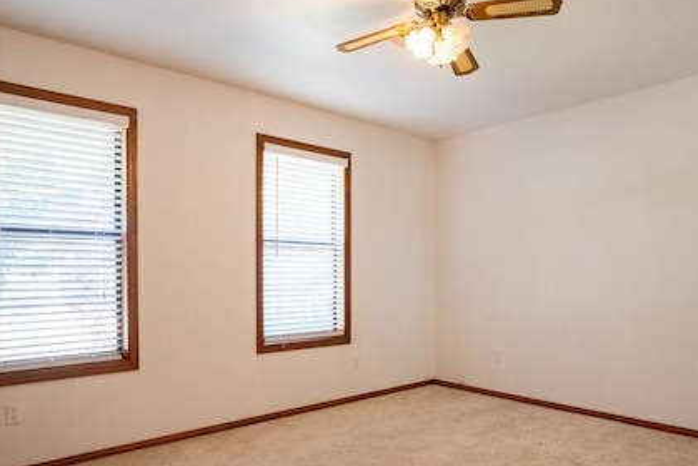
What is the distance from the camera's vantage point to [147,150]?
3572mm

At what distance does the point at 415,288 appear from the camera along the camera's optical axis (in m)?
5.16

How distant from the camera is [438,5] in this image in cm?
236

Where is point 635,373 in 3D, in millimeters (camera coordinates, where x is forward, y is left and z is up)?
(3671, -2256, -1107)

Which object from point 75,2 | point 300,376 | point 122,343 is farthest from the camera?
point 300,376

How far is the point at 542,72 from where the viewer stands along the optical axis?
138 inches

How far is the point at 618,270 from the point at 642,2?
6.78ft

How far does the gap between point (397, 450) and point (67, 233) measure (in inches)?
99.2

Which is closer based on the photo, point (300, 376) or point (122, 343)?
point (122, 343)

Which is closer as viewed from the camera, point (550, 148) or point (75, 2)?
point (75, 2)

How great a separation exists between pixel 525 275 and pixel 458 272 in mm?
774

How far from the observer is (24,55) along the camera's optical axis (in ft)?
10.5

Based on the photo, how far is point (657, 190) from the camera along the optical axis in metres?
3.69

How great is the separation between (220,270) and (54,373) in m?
1.24

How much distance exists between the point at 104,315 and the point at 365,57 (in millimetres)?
2408

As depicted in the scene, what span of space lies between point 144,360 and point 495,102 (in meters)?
3.32

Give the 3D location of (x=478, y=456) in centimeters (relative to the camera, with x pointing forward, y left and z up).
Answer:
(301, -83, -144)

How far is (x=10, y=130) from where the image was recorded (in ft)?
10.3

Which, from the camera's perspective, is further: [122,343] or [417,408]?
[417,408]

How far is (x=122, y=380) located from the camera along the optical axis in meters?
3.33

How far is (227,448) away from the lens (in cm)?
329

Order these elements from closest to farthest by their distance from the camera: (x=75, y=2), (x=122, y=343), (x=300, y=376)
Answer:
1. (x=75, y=2)
2. (x=122, y=343)
3. (x=300, y=376)

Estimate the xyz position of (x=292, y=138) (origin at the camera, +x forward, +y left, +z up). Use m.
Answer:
(4.32, 0.46, 0.77)
